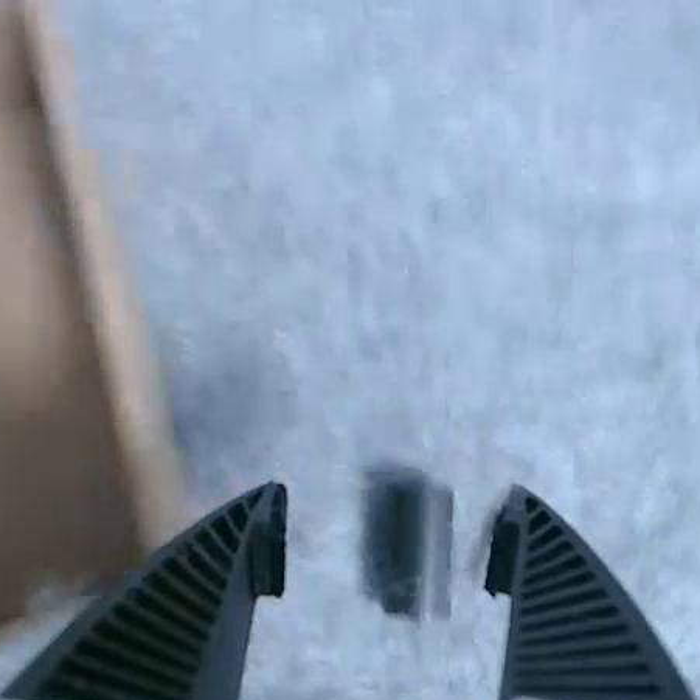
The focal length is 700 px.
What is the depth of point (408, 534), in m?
0.19
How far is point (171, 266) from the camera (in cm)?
21.4
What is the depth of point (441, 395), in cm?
20.9
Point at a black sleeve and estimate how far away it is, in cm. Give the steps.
Location: (407, 534)
Edge pixels: (404, 616), (410, 467)
Span in pixels = √((410 − 404)² + (616 − 467)²) = 149 px
Physical span ≈ 4.1 cm
Distance = focal length × physical span / span in pixels = 700 × 4.1 / 149 = 19.3 cm
